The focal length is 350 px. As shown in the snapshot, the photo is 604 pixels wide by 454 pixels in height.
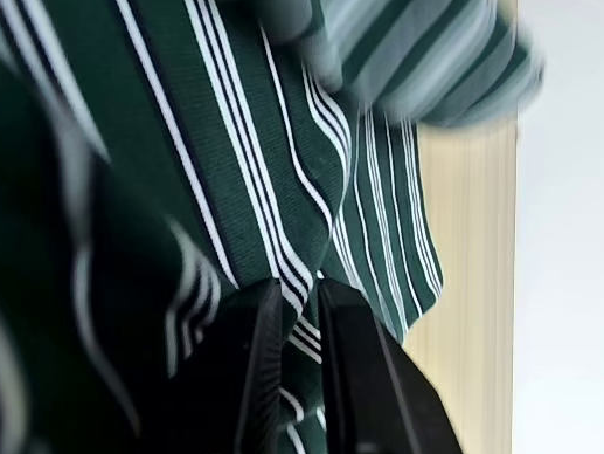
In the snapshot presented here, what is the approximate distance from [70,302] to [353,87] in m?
0.117

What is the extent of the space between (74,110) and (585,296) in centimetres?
67.4

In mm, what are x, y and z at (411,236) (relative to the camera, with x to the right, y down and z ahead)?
(61, 6, 199)

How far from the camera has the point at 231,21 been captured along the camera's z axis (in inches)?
3.75

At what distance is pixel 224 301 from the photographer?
92 millimetres

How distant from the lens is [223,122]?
9.3 centimetres

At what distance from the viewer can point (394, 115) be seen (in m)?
0.165

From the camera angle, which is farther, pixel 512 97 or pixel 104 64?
pixel 512 97

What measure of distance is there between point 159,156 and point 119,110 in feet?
0.037

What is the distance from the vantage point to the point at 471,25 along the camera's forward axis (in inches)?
5.64

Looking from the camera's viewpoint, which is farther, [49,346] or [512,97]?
[512,97]

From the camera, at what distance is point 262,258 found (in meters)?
0.103

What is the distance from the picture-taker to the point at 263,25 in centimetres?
10.5

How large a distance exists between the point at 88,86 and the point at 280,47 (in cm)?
6.1

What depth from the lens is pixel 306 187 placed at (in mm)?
117

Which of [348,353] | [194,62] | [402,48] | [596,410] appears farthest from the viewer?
[596,410]

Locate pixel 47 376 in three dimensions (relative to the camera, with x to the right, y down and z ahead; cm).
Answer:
(-4.9, 2.8, 6.5)

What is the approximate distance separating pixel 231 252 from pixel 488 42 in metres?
0.137

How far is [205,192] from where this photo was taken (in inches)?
3.51

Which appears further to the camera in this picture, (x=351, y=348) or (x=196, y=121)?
(x=196, y=121)

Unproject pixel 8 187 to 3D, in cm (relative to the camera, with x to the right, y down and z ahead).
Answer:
(-5.1, -0.7, 6.2)

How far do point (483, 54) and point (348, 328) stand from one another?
5.51 inches

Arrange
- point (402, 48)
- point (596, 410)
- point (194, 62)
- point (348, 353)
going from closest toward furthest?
point (348, 353), point (194, 62), point (402, 48), point (596, 410)
